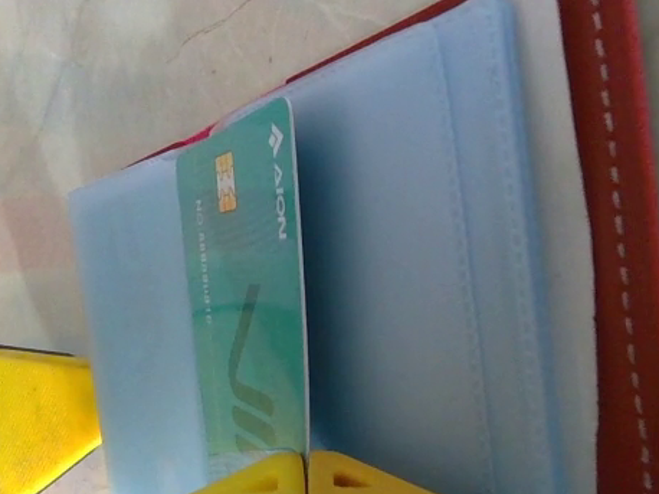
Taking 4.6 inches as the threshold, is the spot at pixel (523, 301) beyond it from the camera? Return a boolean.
false
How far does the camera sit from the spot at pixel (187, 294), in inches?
around 4.8 inches
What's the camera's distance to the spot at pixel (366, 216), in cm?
around 8.7 centimetres
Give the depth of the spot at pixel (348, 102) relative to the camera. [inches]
around 3.5 inches
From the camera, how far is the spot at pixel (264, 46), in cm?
around 12.0 centimetres
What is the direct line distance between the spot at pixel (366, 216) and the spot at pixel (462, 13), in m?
around 0.031 metres
